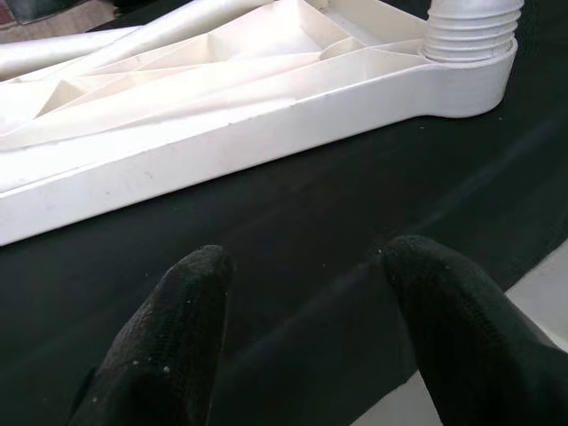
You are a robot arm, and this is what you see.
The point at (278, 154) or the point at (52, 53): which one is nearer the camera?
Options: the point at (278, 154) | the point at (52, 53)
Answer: the point at (278, 154)
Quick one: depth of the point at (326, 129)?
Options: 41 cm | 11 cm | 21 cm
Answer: 21 cm
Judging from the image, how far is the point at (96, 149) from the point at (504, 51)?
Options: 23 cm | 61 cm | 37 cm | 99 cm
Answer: 23 cm
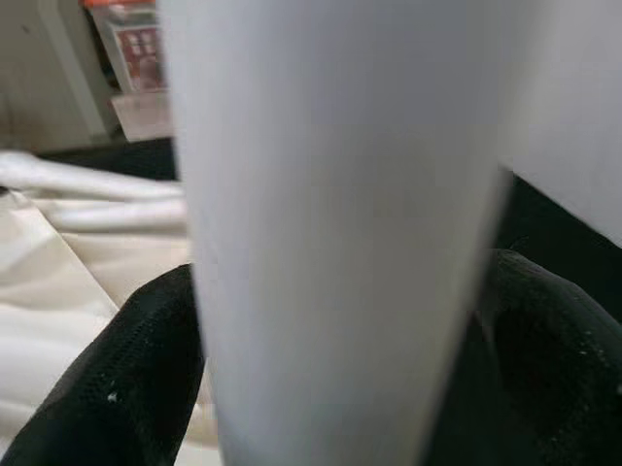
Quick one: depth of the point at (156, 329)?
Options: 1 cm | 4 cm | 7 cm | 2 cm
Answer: 7 cm
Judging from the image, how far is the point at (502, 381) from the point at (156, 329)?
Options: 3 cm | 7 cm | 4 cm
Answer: 7 cm
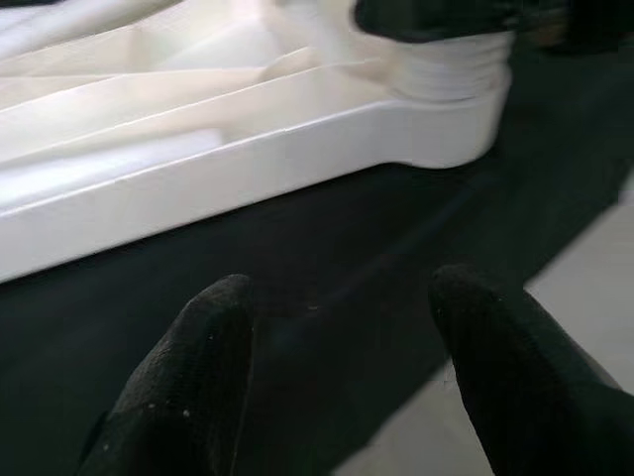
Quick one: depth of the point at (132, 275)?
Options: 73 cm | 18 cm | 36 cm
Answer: 18 cm
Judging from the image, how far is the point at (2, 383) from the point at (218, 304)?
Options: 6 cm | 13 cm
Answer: 13 cm
